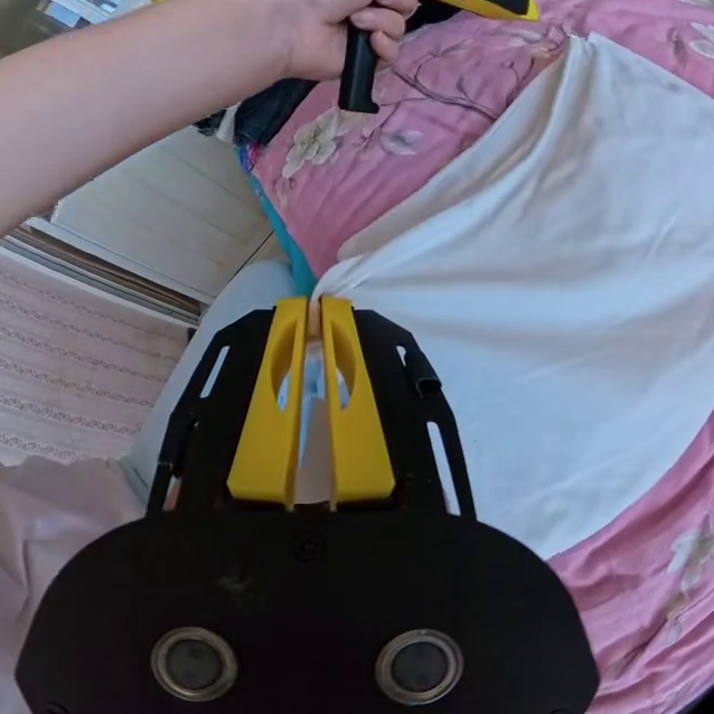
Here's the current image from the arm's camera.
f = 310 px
Does the spot at pixel (99, 266) appear deeper in the image than the spot at pixel (373, 144)? Return a boolean. -> true
Along the viewing direction, how far away is the spot at pixel (526, 392)? -> The camera is separated from the spot at pixel (526, 392) by 170 mm.
What distance is the spot at pixel (466, 203) from the camera at? -> Along the camera's viewing axis, the spot at pixel (466, 203) is 207 mm out.
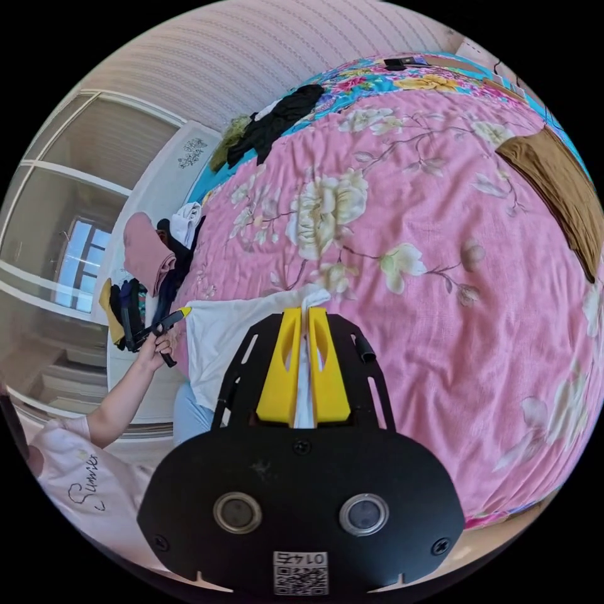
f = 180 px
Does the spot at pixel (192, 217) appear deeper in the image than the spot at pixel (268, 218)? Return a boolean. -> true
Along the viewing direction, how far away is the spot at pixel (205, 413)? -> The camera is separated from the spot at pixel (205, 413) by 474 mm.
What distance is the spot at pixel (341, 242) from the camera at? -> Along the camera's viewing axis, the spot at pixel (341, 242) is 227 mm out.
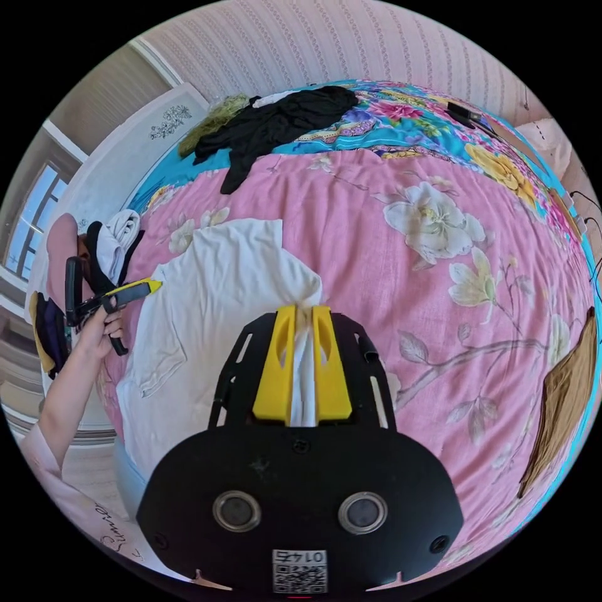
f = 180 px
Does the spot at pixel (258, 390) appear deeper in the image than the spot at pixel (348, 285)? Return a boolean. -> false
Along the viewing direction, how far away is the spot at pixel (419, 269)? -> The camera is separated from the spot at pixel (419, 269) by 146 mm.
What distance is the spot at pixel (250, 260) from the camera at? -> Along the camera's viewing axis, the spot at pixel (250, 260) is 209 mm out.
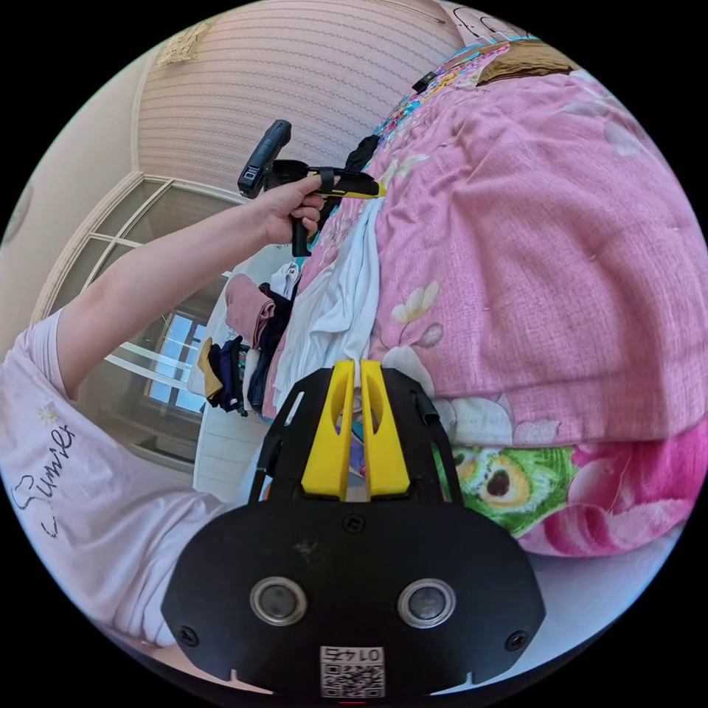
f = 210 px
Does the spot at pixel (408, 288) appear deeper in the image than the spot at pixel (341, 527)? Return a boolean. -> true
Along the viewing direction, how far away is the spot at pixel (210, 462)? -> The camera is separated from the spot at pixel (210, 462) by 1148 mm.
What distance is the spot at pixel (396, 254) from the camera at? -> Along the camera's viewing axis, the spot at pixel (396, 254) is 166 mm out.
